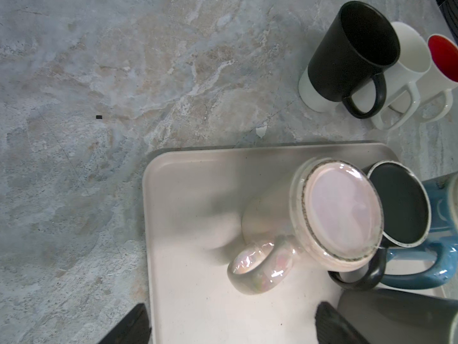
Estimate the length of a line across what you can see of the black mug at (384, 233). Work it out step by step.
Actual size ≈ 12.4 cm
Edge pixels: (366, 289), (407, 167)
Size in pixels = √((407 - 366)² + (289 - 167)²) = 129 px
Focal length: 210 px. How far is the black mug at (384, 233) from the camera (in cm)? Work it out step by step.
Distance = focal length · actual size / size in pixels = 210 · 12.4 / 129 = 20.2 cm
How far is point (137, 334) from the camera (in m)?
0.082
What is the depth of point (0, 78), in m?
0.234
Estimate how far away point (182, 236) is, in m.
0.237
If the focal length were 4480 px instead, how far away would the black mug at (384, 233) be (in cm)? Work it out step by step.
Distance = focal length · actual size / size in pixels = 4480 · 12.4 / 129 = 430.6 cm
